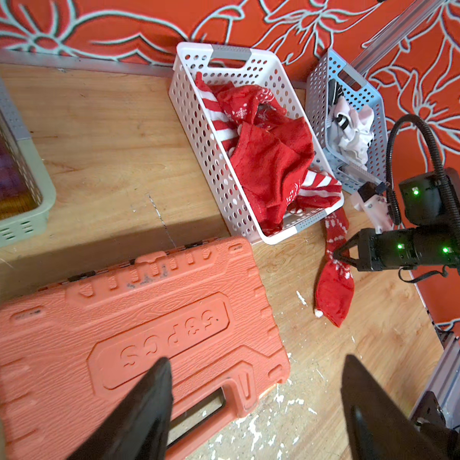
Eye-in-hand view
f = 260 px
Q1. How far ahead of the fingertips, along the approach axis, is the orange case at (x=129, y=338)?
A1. 112 mm

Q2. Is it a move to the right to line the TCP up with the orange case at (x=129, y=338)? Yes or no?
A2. no

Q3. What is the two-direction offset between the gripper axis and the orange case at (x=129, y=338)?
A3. left: 121 mm; down: 118 mm

